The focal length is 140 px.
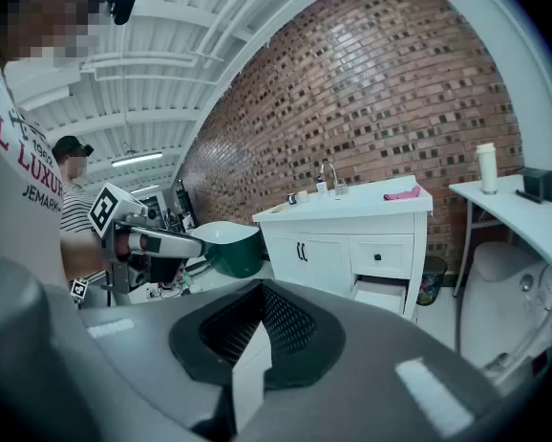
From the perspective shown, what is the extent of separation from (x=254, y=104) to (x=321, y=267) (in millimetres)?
1835

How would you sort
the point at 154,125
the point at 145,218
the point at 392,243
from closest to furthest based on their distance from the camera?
the point at 145,218, the point at 392,243, the point at 154,125

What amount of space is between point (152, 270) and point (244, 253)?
1494mm

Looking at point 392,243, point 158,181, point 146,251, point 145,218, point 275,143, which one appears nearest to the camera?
point 146,251

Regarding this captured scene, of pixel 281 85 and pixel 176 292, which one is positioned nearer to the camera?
pixel 281 85

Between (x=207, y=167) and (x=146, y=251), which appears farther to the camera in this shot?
(x=207, y=167)

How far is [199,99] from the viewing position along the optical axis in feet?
6.966

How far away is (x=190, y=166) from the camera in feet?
11.352

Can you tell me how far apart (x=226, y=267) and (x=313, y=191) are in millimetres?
1397

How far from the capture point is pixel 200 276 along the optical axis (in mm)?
1891

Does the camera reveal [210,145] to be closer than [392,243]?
No

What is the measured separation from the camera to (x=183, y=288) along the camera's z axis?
1610 mm

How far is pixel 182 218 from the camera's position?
375.7 cm

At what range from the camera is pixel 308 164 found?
1.256 meters

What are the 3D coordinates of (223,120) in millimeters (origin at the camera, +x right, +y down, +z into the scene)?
(-809, -1584, 1884)

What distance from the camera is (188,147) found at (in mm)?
3198

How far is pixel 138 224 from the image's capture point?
16.9 cm

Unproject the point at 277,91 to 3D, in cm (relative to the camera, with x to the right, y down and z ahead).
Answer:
(3.3, -132.0, 115.9)

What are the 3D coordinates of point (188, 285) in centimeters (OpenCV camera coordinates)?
(-114.4, 87.7, 166.0)

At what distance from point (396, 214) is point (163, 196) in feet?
20.274

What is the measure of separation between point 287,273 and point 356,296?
1.738 feet

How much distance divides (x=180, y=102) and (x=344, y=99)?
9.922 ft

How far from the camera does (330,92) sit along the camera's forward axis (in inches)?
34.45
